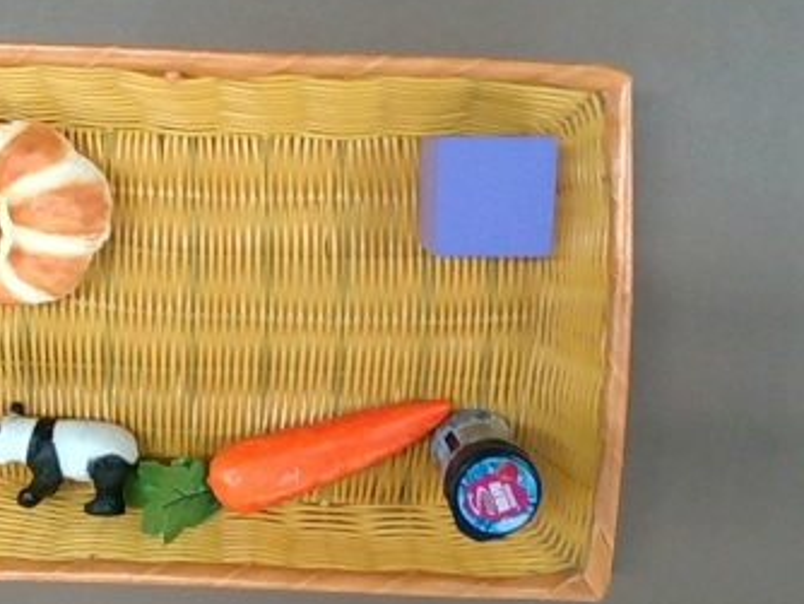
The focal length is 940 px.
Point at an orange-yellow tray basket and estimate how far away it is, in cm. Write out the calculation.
Pixel: (232, 193)
Endpoints: (228, 584), (244, 57)
Apparent size = √((244 - 228)² + (584 - 57)²) = 527 px
True size ≈ 27.5 cm
Distance = focal length · true size / apparent size = 940 · 27.5 / 527 = 49.1 cm
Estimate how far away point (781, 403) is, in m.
0.556
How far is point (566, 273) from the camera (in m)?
0.511
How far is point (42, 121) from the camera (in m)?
0.522
